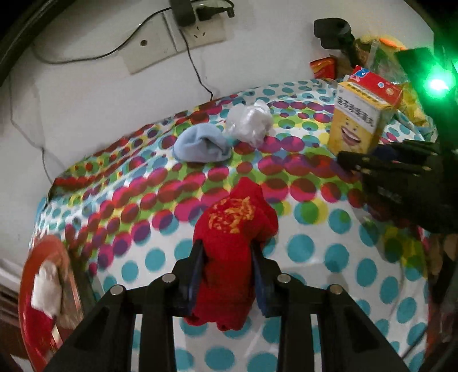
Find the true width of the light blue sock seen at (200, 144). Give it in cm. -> Around 5.9 cm, I'd say.
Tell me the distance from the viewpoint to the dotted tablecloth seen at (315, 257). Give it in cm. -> It's roughly 12.4 cm from the lens.
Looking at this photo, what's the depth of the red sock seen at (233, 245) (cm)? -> 9.6 cm.
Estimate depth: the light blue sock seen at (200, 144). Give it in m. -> 0.168 m or so.
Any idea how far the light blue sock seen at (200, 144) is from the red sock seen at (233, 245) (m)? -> That's roughly 0.111 m.
